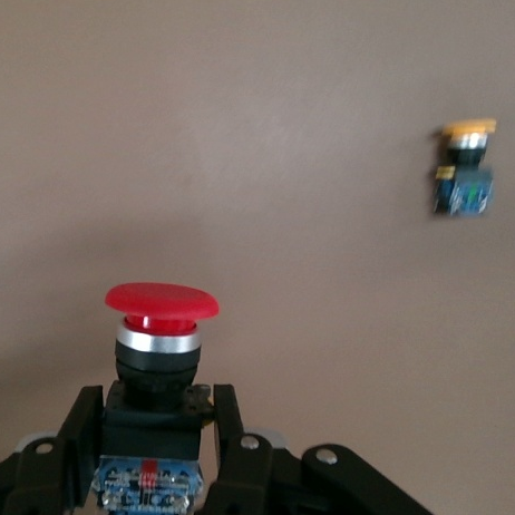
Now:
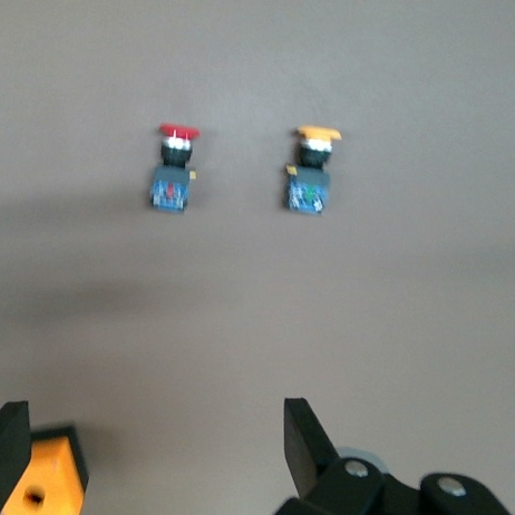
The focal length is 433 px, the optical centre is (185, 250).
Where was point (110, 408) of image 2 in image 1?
hidden
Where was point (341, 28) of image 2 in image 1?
[465, 16]
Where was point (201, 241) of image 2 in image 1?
[354, 269]
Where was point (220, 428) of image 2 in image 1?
[408, 470]
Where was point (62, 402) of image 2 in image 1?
hidden
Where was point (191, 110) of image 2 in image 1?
[321, 134]
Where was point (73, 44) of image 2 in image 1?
[187, 91]
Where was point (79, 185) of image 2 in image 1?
[216, 236]
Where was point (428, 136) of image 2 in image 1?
out of view
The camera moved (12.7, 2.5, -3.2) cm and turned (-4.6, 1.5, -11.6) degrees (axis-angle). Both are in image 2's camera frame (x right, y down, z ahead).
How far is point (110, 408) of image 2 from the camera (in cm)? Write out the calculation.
In image 1: hidden, so can't triangulate
Depth ≈ 47.9 cm
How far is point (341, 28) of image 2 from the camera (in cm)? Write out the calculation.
In image 1: (465, 16)
Lens distortion: small
Corrected for the turn = (465, 16) rotated by (4.6, -1.5, 11.6) degrees = (506, 37)
Shift in x = 506 - 341 = 165 px
Pixels from centre = 506 - 185 = 321 px
Depth = (focal length * move right - pixels from centre * move ahead) / shift = (433 * 12.7 - 321 * (-3.2)) / 165 = (5499.1 - (-1027.2)) / 165 = 6526.3 / 165 = 39.6 cm
